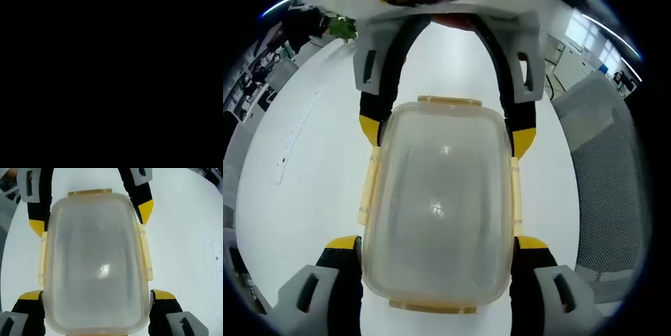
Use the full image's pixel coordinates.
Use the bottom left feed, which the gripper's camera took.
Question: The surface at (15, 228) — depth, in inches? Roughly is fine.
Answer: ~7 in

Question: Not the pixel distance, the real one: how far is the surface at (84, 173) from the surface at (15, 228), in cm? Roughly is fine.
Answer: ~25 cm

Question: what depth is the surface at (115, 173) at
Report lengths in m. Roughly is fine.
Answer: ~0.24 m

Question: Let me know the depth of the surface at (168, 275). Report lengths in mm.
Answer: ~174 mm

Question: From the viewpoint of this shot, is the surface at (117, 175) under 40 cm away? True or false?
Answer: true

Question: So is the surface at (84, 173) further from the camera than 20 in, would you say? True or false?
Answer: false

